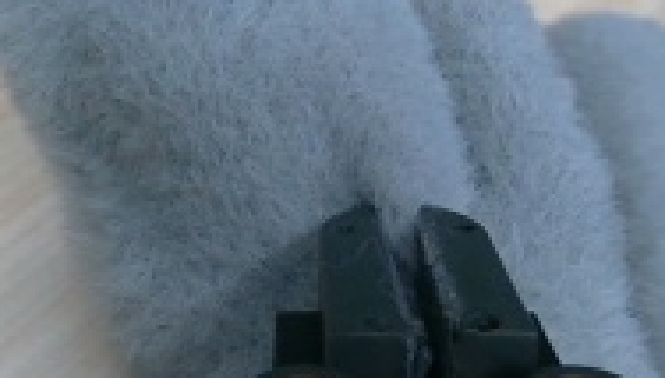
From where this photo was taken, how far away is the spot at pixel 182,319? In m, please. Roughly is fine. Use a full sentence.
From the lens, the spot at pixel 182,319 is about 0.14 meters away.
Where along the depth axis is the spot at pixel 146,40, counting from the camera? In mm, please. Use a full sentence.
Along the camera's viewing axis, the spot at pixel 146,40 is 122 millimeters out.
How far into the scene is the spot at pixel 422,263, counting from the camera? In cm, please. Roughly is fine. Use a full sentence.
From the viewpoint of this photo, the spot at pixel 422,263 is 10 centimeters away.
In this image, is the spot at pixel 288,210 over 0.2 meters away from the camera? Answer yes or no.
No.
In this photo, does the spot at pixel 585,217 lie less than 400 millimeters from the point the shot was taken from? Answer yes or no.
Yes.
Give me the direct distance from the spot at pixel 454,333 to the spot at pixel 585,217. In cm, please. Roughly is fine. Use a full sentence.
The 3D distance between the spot at pixel 454,333 and the spot at pixel 585,217 comes to 9 centimeters.
